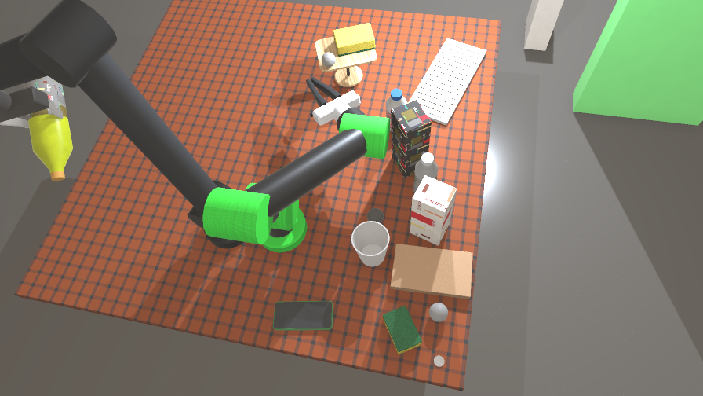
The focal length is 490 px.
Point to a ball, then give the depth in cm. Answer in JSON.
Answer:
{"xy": [375, 215], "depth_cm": 122.0}

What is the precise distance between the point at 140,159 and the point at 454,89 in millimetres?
939

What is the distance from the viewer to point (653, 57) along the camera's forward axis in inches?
70.79

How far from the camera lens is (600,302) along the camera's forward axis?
1.749 metres

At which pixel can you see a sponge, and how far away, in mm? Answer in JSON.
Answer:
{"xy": [402, 329], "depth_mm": 1092}

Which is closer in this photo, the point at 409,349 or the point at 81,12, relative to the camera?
the point at 81,12

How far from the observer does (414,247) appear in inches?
46.97

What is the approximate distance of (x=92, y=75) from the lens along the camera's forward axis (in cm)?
77.1

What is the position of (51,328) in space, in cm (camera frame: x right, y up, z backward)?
(-115.9, -50.1, -187.7)

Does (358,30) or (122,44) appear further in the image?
(122,44)

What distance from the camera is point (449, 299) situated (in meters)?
1.147

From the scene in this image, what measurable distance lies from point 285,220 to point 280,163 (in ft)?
1.003

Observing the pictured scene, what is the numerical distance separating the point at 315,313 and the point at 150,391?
0.957 metres

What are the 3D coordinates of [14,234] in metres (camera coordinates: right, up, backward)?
(-1.447, -0.157, -2.087)

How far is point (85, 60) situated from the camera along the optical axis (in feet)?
2.417

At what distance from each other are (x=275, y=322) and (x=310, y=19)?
3.318 ft

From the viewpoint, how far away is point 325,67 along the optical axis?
136.9 centimetres

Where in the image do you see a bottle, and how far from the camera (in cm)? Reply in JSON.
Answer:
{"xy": [50, 129], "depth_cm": 120.5}

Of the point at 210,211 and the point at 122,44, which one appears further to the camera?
the point at 122,44

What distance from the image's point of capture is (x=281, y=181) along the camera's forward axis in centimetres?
99.7
